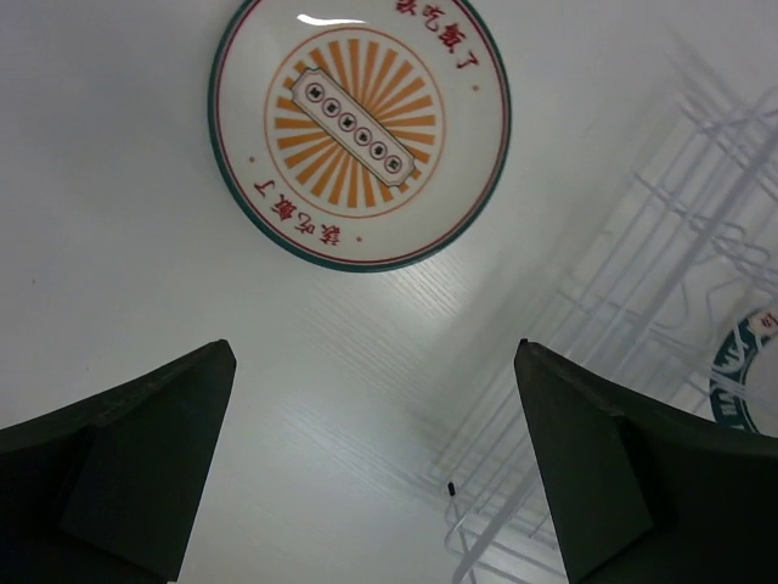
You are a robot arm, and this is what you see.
- Relative to the gripper, how far over to the left or right is the rack at <682, 262>? Tell me briefly.
- 256 mm to the right, more or less.
- Camera distance of the rack at <682, 262>? Answer in a sentence.
- That's 406 mm.
